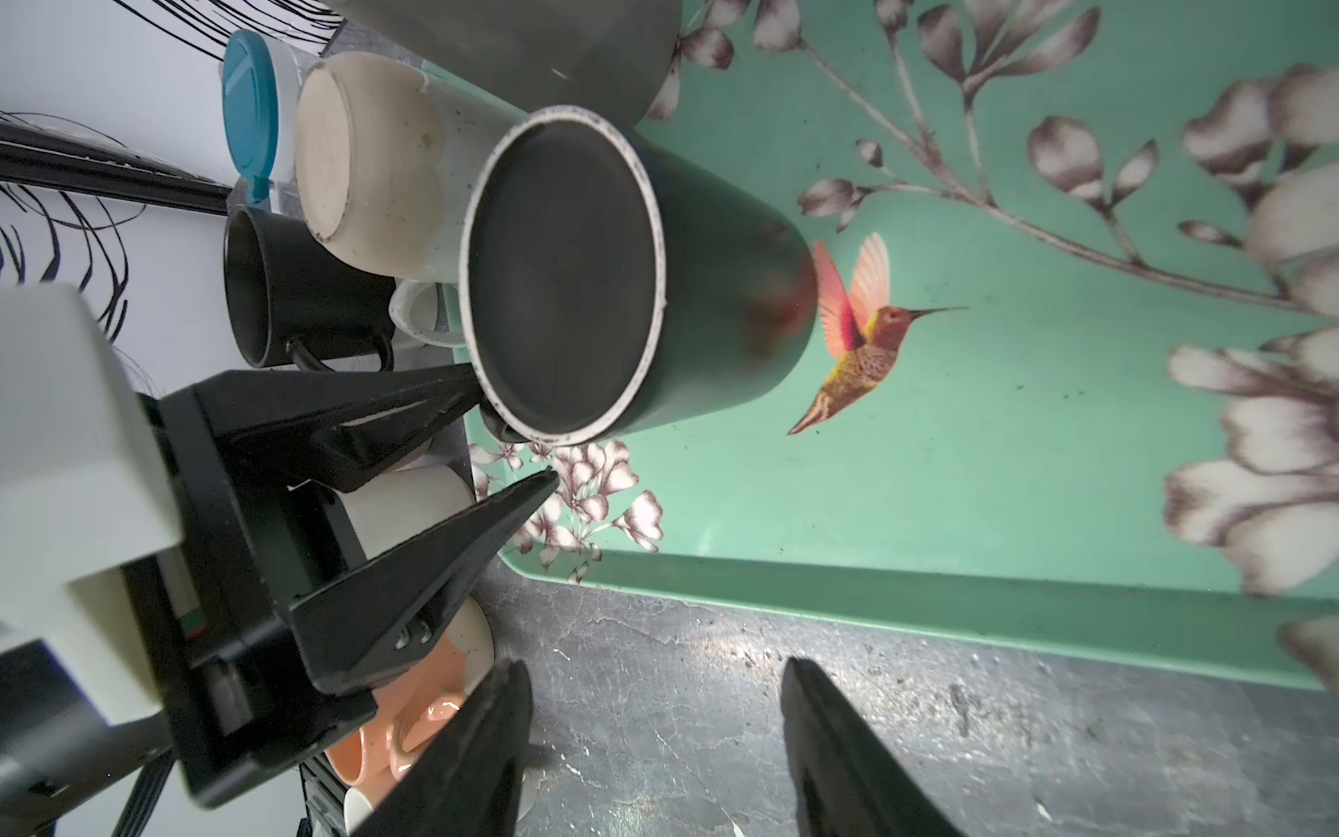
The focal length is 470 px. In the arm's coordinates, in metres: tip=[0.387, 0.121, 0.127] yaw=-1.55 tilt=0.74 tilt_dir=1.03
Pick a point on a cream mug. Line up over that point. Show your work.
Cream mug: pixel (397, 132)
Going straight down, the gripper lands at: (825, 527)
Gap right in the picture ≈ -0.147 m
Gap up in the picture ≈ 0.148 m
Picture right, in the arm's axes = (cos(yaw), sin(yaw)) = (cos(-1.55), sin(-1.55)) = (0.021, -1.000)
Picture up, in the arm's axes = (-sin(yaw), cos(yaw)) = (1.000, 0.021)
Move = gap right * picture right + gap up * picture up = -0.147 * (0.021, -1.000) + 0.148 * (1.000, 0.021) = (0.145, 0.150) m
Goal = tip + move = (0.387, 0.121) + (0.145, 0.150) = (0.532, 0.271) m
Distance to move = sqrt(0.145^2 + 0.150^2) = 0.209 m
Already lined up (within 0.02 m)? 0.209 >= 0.02, so no
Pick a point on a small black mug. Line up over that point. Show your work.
Small black mug: pixel (309, 315)
Going straight down, the gripper lands at: (825, 527)
Gap right in the picture ≈ -0.273 m
Gap up in the picture ≈ 0.088 m
Picture right, in the arm's axes = (cos(yaw), sin(yaw)) = (cos(-1.55), sin(-1.55)) = (0.021, -1.000)
Picture up, in the arm's axes = (-sin(yaw), cos(yaw)) = (1.000, 0.021)
Move = gap right * picture right + gap up * picture up = -0.273 * (0.021, -1.000) + 0.088 * (1.000, 0.021) = (0.082, 0.275) m
Goal = tip + move = (0.387, 0.121) + (0.082, 0.275) = (0.469, 0.396) m
Distance to move = sqrt(0.082^2 + 0.275^2) = 0.287 m
Already lined up (within 0.02 m)? 0.287 >= 0.02, so no
